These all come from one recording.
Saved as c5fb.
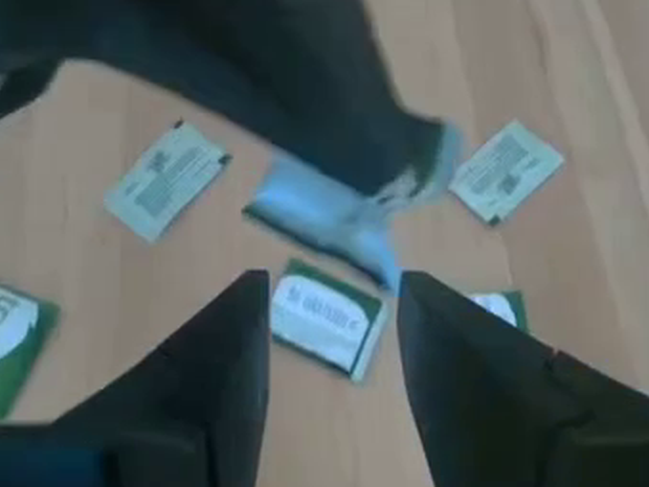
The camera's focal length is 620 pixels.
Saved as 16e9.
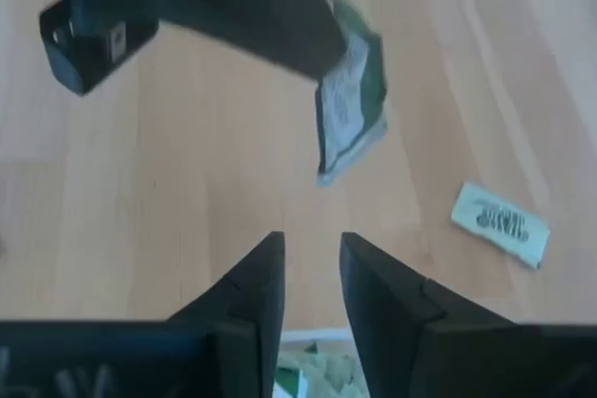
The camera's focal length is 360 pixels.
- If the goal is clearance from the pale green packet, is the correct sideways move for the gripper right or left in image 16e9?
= left
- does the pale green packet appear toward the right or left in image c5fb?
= right
